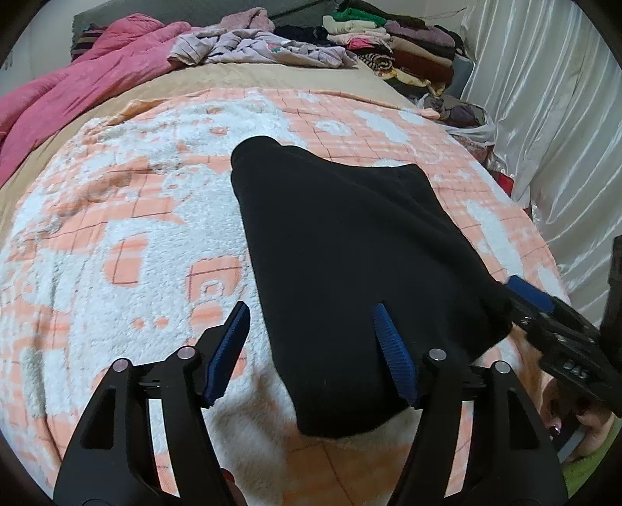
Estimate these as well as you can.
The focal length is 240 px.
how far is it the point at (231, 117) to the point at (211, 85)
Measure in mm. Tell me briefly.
I'd say 245 millimeters.
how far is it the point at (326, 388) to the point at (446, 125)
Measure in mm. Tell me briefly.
I'd say 1530 millimeters.
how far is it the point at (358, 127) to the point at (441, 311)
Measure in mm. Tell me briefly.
I'd say 367 millimeters.
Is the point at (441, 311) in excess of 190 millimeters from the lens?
no
